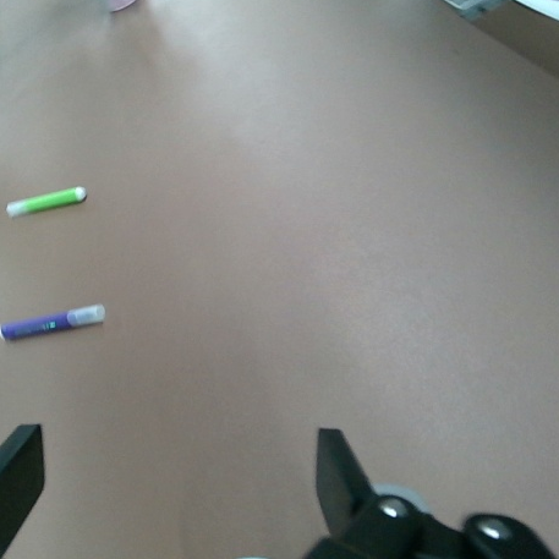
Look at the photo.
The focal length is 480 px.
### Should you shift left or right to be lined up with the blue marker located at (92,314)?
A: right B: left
B

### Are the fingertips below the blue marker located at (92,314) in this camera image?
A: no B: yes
B

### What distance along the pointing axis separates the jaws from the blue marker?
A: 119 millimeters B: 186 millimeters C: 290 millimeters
C

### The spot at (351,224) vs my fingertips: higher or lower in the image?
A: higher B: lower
A

